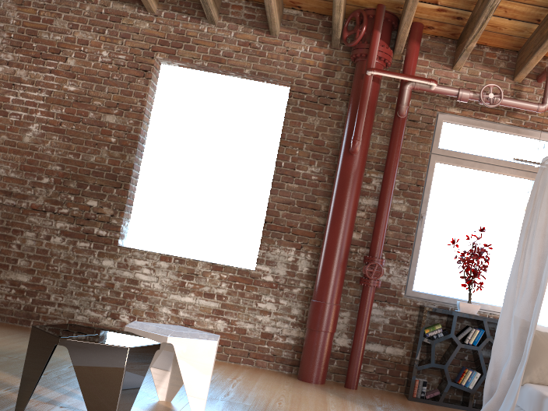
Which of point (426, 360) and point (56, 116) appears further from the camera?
point (56, 116)

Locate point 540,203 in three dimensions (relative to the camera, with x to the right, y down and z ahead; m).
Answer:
(1.86, -0.02, 4.64)

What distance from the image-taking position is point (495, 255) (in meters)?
6.35

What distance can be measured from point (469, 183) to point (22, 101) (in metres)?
4.27

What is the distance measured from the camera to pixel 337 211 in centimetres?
611

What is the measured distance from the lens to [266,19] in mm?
6646

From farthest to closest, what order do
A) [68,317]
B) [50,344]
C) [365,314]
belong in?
1. [68,317]
2. [365,314]
3. [50,344]

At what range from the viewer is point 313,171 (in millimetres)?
6470

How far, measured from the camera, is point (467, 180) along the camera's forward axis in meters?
6.44

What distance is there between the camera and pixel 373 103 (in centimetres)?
621

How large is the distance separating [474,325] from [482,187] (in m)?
1.31

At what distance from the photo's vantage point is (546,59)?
6393mm

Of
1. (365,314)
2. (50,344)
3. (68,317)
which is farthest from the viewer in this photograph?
(68,317)

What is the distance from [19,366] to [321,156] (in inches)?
124

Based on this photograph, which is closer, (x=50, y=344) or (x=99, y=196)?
(x=50, y=344)

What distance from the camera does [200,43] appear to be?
6.67 m

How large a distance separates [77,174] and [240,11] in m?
2.16

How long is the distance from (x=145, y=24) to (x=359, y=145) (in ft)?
7.80

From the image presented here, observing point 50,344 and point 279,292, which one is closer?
point 50,344

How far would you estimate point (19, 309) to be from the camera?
6563 millimetres

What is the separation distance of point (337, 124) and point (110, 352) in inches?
149

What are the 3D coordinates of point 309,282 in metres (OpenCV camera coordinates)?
(0.33, 0.72, 6.38)

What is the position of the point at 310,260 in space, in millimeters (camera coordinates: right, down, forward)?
(349, 513, 6396)
